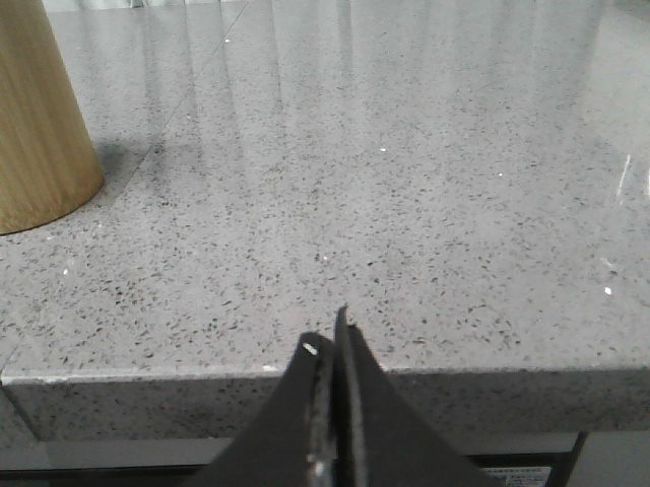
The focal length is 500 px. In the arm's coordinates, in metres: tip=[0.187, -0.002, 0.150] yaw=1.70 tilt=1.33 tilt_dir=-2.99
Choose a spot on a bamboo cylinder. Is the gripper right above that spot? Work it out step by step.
Bamboo cylinder: at (51, 172)
Spot straight below the gripper: (349, 475)
Gap right in the picture ≈ -0.138 m
Gap up in the picture ≈ 0.142 m
Picture right, in the arm's axes = (cos(yaw), sin(yaw)) = (cos(1.70), sin(1.70)) = (-0.129, 0.992)
Picture up, in the arm's axes = (-sin(yaw), cos(yaw)) = (-0.992, -0.129)
Move = gap right × picture right + gap up × picture up = -0.138 × (-0.129, 0.992) + 0.142 × (-0.992, -0.129) = (-0.123, -0.155) m
New position = tip + move = (0.187, -0.002) + (-0.123, -0.155) = (0.064, -0.157) m
Length of the move = √((-0.123)² + (-0.155)²) = 0.198 m
Lined up (within 0.02 m)? 0.198 ≥ 0.02, so no
